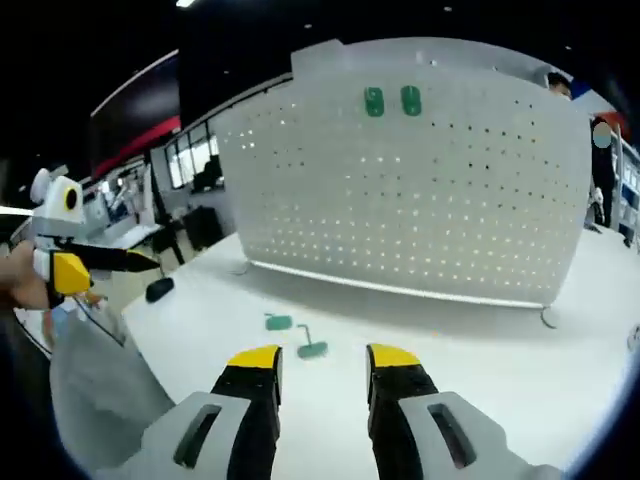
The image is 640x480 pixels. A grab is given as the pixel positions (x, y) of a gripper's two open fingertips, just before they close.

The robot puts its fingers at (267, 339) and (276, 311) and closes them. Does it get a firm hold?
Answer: Yes

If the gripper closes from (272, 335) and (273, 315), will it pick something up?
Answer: Yes

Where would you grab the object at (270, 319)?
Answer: [[256, 323], [306, 323]]

